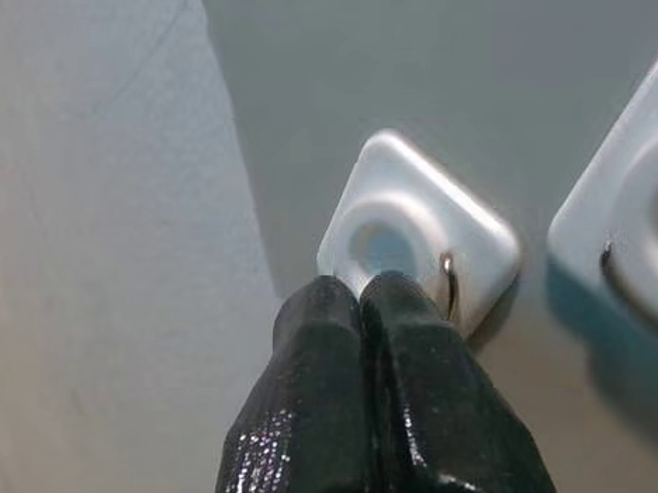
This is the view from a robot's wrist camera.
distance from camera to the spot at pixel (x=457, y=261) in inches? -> 4.3 inches
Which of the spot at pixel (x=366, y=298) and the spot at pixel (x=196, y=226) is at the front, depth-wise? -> The spot at pixel (x=366, y=298)
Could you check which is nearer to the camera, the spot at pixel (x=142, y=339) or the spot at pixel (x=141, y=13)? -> The spot at pixel (x=141, y=13)
